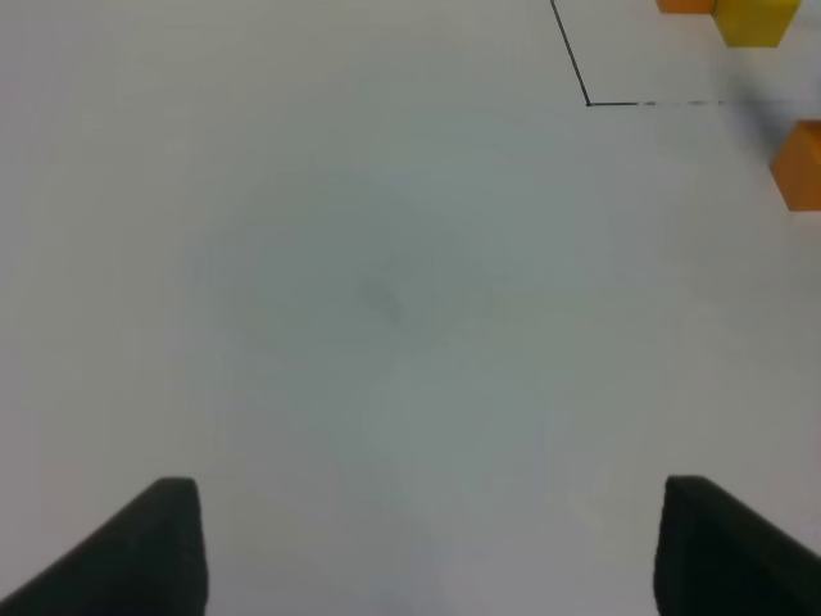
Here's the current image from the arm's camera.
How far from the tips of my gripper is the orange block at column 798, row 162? Around 0.426 meters to the orange block at column 798, row 162.
